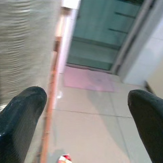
What is the distance between the camera and the spot at (x=153, y=95)?
a. 1.6 inches
b. 3.2 inches
b
From where this photo was taken, how far away is the spot at (x=150, y=97)?
a. 3.2 inches
b. 1.5 inches
c. 0.7 inches
a
What is the direct line distance between the spot at (x=150, y=157) and the spot at (x=150, y=97)?
a. 0.6 inches
b. 1.3 inches
c. 2.6 inches
d. 5.2 inches
b
Checking: how far is the spot at (x=150, y=157) from my camera right now?
a. 11.9 inches
b. 2.9 inches
c. 4.7 inches
d. 7.5 inches
b
Which is farther from the spot the photo was taken from, the spot at (x=18, y=116) or the spot at (x=144, y=99)?
a. the spot at (x=18, y=116)
b. the spot at (x=144, y=99)
b
